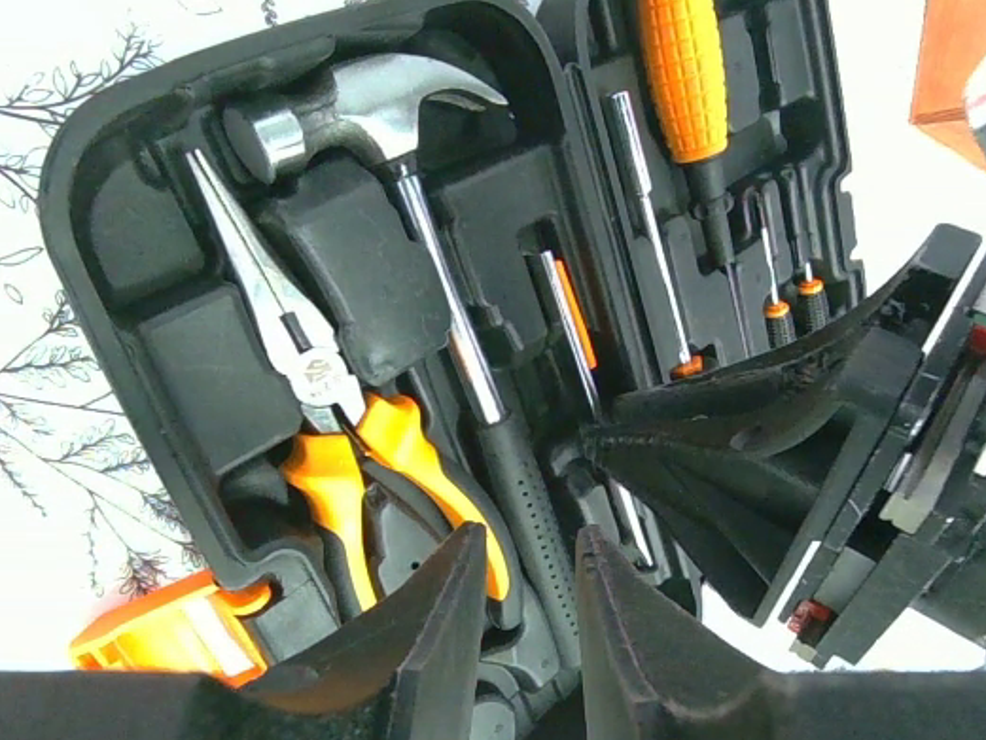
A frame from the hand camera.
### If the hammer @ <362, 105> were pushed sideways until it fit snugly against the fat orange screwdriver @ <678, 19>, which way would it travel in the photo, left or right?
Right

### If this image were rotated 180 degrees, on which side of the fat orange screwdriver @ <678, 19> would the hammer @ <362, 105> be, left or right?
Right

